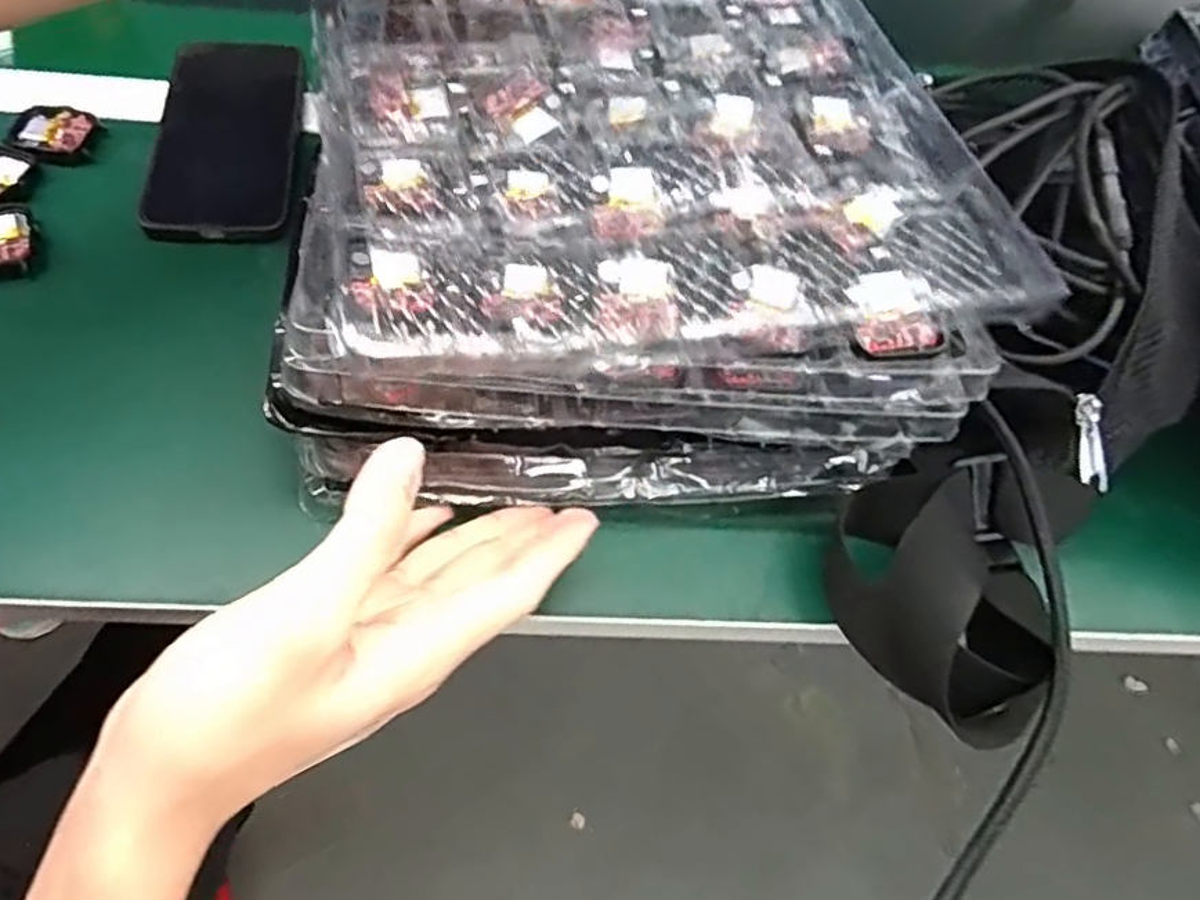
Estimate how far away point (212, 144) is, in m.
0.446
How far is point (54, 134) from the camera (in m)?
0.452
